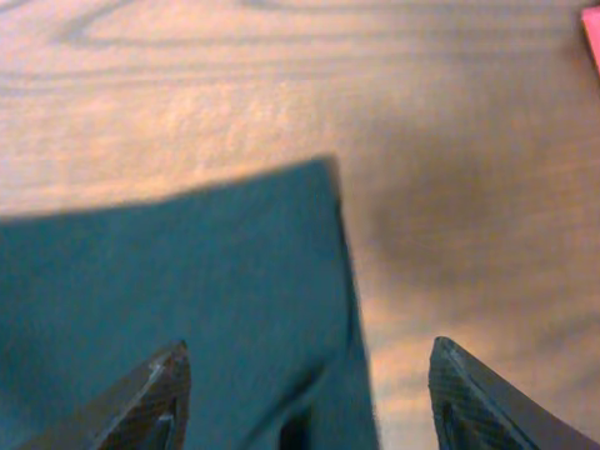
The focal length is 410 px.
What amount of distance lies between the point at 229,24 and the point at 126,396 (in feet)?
0.839

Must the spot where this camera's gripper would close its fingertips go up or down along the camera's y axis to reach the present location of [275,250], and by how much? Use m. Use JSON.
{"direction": "up", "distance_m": 0.020}

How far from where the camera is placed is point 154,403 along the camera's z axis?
0.244ft

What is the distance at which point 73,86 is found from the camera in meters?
0.275

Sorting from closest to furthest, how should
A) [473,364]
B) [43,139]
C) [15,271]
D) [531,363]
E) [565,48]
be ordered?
[473,364] < [531,363] < [565,48] < [15,271] < [43,139]

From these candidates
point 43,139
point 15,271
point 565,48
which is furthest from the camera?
point 43,139

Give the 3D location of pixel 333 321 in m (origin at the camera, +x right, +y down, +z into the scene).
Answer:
(0.017, 0.050, 0.208)

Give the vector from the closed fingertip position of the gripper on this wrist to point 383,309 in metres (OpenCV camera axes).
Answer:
(0.041, 0.008, 0.110)

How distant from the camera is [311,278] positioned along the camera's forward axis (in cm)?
21.5

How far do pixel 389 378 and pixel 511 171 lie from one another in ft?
0.407

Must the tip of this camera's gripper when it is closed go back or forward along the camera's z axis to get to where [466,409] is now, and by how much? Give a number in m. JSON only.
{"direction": "back", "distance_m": 0.021}

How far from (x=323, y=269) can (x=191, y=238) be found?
77 mm

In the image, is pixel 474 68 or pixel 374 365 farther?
pixel 474 68

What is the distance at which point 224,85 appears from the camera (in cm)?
25.4

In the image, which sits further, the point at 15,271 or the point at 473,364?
the point at 15,271

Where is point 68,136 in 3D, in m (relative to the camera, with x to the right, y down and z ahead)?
(-0.151, -0.057, 0.265)

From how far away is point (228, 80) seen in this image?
25.5cm

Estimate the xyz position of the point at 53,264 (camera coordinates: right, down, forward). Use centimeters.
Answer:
(-14.6, 2.3, 24.2)

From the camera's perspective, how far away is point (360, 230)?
0.712 ft

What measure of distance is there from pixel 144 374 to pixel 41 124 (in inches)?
10.25

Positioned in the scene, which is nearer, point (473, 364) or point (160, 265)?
point (473, 364)

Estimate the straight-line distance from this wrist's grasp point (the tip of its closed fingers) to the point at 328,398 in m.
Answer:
0.117

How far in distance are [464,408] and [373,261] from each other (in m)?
0.137

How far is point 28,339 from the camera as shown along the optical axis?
23.3cm

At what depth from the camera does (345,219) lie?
220 mm

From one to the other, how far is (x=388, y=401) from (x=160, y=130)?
0.203 meters

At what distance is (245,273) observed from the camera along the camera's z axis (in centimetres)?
22.2
